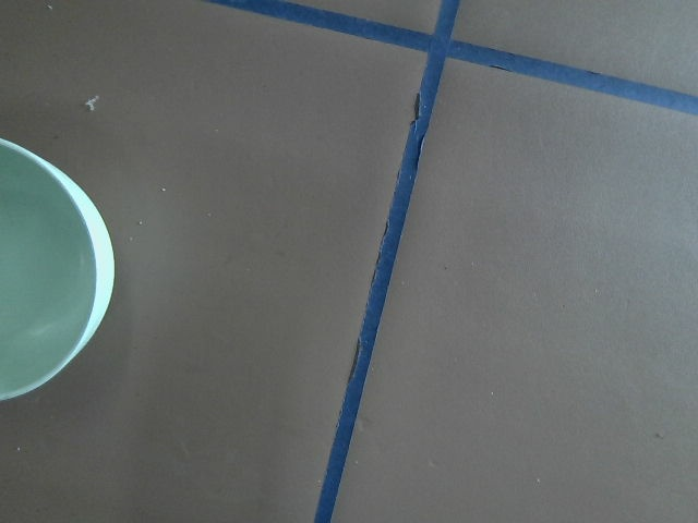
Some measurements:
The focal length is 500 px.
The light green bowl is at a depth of 0.292 m.
